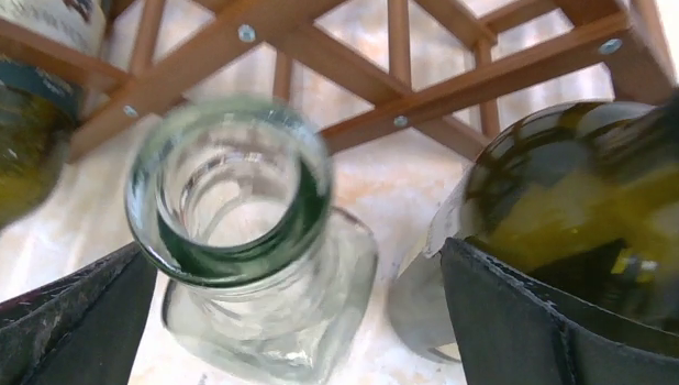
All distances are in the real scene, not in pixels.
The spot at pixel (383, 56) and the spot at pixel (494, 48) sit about 9.0 centimeters from each other.
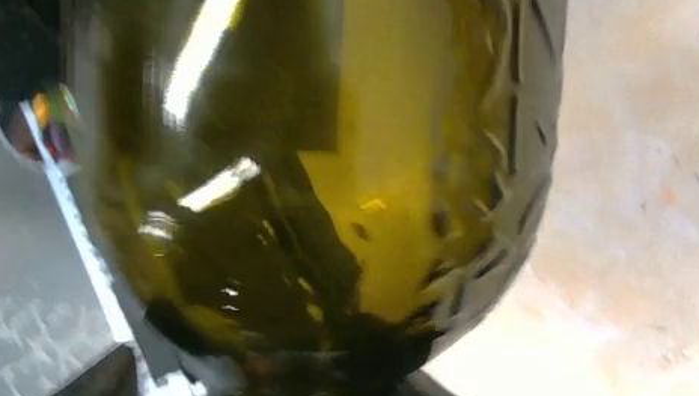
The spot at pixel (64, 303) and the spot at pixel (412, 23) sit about 35.3 centimeters from each other.
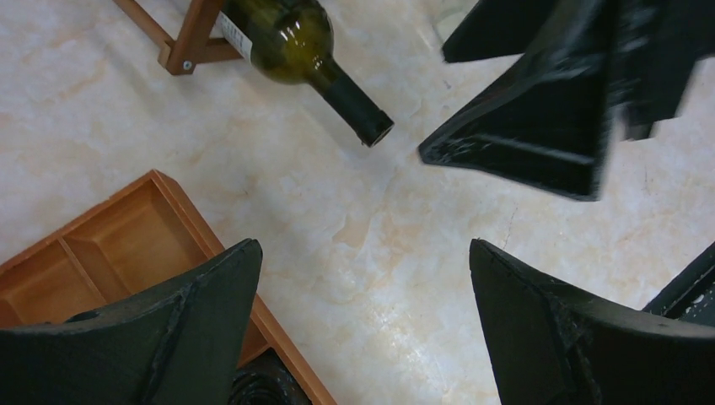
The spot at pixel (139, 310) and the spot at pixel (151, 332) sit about 0.8 centimeters from each other.
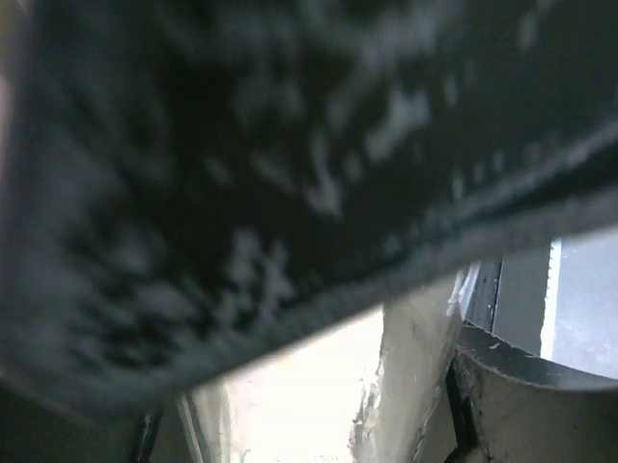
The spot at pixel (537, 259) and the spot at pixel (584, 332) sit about 8.4 centimeters from each other.
